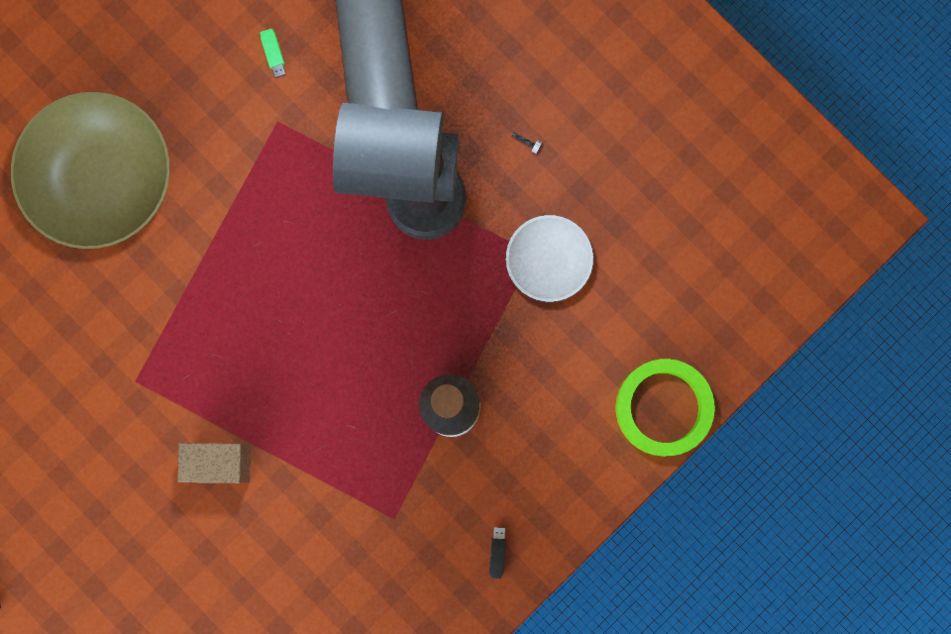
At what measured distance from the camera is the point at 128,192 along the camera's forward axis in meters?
1.568

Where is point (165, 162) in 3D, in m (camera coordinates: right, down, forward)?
(-0.333, -0.166, 1.534)

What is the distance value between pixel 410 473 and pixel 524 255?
267 mm

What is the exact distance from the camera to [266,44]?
5.180 ft

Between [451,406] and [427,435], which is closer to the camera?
[451,406]

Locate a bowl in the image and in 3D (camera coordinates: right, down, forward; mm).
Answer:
[549, 258], at (81, -64, 1557)

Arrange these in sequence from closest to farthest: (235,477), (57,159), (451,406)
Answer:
(451,406), (235,477), (57,159)

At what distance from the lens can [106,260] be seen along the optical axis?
156.5 cm

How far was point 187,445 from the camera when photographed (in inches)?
58.20

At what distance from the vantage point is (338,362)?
5.089 feet

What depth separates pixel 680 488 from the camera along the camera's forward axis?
2265 mm

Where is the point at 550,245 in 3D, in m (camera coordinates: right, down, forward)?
(0.082, -0.079, 1.558)

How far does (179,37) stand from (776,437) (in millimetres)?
1173

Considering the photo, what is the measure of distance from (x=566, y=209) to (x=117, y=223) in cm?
49.2

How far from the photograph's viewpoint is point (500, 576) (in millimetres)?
1519

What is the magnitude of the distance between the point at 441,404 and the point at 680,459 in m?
0.346

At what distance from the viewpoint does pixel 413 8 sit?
1591 mm

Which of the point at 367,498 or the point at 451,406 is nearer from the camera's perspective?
the point at 451,406
